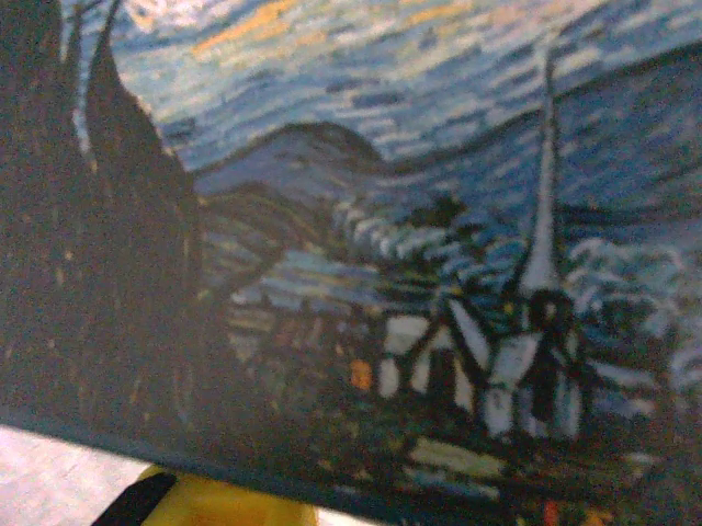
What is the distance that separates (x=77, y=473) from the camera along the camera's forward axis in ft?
0.509

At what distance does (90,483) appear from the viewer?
0.505 ft

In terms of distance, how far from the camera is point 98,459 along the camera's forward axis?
0.151 m

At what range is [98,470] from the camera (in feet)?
0.500

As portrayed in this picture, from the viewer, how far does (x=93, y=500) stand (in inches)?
6.05

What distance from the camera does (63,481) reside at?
157 mm

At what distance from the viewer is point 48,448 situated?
15.8 cm
